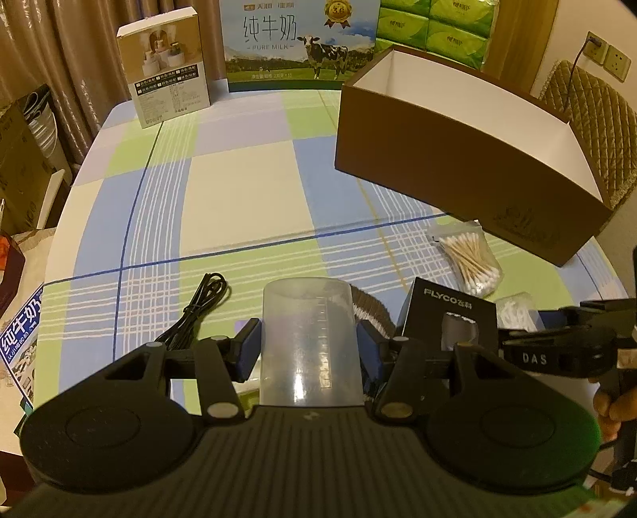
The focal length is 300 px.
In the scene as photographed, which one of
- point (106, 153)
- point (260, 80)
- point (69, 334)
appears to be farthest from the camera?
point (260, 80)

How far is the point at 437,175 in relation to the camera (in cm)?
30.0

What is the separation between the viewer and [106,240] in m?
0.30

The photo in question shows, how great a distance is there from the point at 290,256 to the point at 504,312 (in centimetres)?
21.6

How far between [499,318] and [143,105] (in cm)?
57.5

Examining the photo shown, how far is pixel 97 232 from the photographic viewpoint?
302 mm

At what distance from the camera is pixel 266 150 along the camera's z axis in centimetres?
38.9

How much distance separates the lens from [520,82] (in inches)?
26.68

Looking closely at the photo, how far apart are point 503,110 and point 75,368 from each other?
0.69 meters

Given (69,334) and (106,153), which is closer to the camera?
(69,334)

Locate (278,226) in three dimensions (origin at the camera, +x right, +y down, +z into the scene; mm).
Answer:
(-34, -29, 315)

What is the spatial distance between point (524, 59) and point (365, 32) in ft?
2.15

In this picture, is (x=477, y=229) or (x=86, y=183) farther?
(x=86, y=183)

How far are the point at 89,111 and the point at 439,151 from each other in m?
1.56

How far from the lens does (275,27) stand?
395mm

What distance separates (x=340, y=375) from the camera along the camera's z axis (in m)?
0.12

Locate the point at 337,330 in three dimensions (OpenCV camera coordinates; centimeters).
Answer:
(1.2, 3.6, 13.5)

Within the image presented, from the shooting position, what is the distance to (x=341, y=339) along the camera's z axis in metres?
0.13

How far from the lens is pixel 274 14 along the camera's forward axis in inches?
14.73

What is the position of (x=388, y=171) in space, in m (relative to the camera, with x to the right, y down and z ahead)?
(0.091, -0.097, 0.331)

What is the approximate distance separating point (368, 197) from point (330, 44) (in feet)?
1.03

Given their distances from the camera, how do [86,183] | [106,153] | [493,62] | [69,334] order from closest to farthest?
[69,334], [86,183], [106,153], [493,62]
